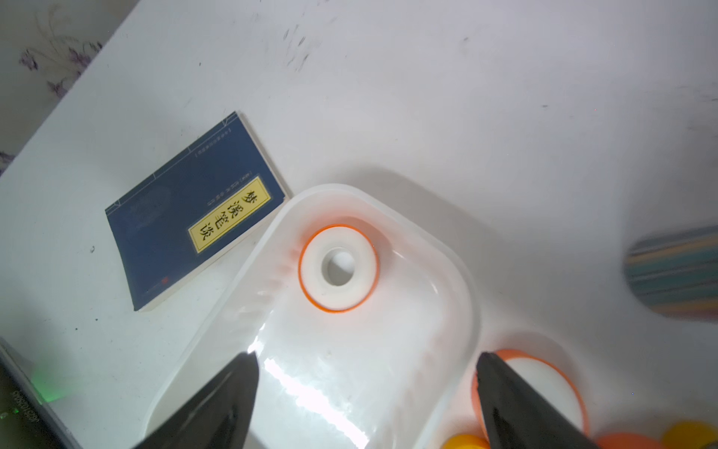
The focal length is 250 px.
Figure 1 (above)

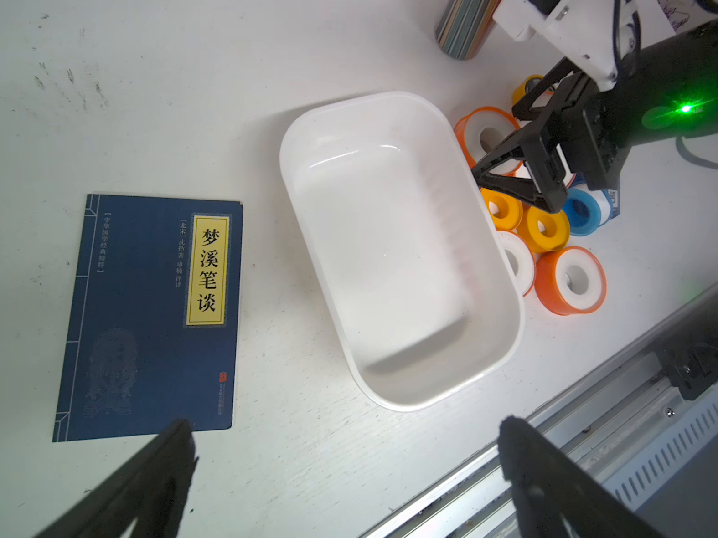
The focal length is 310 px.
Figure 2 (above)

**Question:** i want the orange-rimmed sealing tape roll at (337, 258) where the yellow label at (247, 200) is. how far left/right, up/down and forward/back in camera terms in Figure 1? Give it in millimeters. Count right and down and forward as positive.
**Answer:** (-97, -54, 22)

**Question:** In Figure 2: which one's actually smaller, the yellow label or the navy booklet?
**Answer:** yellow label

